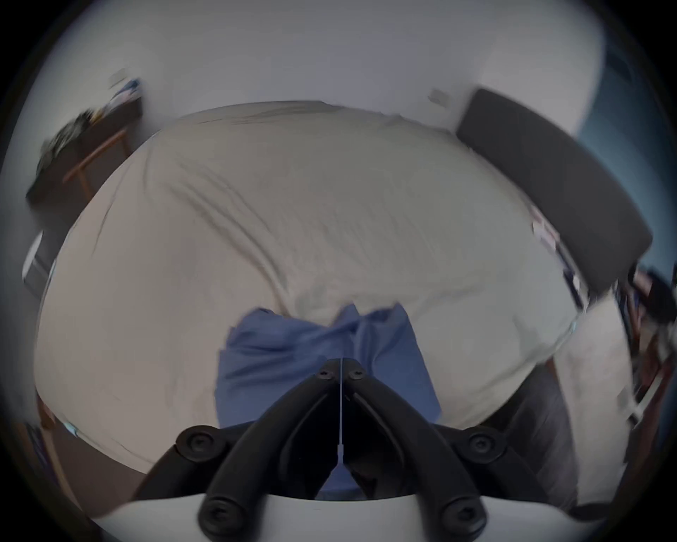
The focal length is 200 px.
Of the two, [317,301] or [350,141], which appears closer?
[317,301]

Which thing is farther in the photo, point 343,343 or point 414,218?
point 414,218

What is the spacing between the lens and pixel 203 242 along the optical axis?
0.269 m

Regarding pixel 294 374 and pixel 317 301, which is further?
pixel 317 301

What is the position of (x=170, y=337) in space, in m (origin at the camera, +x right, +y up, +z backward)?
(-0.209, -0.081, -0.183)

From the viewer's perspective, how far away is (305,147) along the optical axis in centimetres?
49.7

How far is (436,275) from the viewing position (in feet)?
0.959

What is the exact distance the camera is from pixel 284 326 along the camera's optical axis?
199 mm

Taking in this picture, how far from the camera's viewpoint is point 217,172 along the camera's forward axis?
1.274 feet

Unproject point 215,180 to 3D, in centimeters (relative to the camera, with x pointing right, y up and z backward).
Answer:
(-27.7, 20.7, -36.8)

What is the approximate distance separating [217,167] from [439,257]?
21.21 inches

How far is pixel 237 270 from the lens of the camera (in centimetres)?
25.1

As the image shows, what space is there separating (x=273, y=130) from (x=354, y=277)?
2.128 feet

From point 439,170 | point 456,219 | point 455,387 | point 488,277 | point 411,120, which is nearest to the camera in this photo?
point 455,387

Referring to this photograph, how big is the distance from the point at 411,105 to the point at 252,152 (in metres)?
1.231

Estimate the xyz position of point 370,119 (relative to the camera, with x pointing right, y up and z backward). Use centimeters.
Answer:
(15.5, 75.8, -80.6)

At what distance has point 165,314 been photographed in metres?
0.198

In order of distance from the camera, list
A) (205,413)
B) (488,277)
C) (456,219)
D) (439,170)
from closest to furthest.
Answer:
(205,413)
(488,277)
(456,219)
(439,170)

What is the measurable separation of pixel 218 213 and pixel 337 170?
0.279 meters

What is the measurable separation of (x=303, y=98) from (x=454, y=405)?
1453 millimetres

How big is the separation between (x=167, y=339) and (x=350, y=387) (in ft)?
0.802

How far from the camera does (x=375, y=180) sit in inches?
16.94

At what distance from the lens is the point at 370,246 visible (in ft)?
1.007
